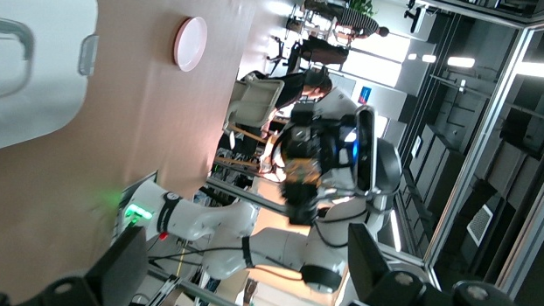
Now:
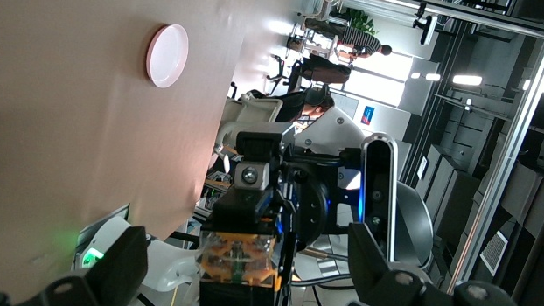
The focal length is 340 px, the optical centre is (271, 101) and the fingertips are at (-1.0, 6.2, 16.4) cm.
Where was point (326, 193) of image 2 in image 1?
[334, 142]
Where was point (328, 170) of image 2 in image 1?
[334, 129]
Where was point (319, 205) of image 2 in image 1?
[330, 150]
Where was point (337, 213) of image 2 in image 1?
[339, 155]
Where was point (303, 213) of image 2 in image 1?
[321, 155]
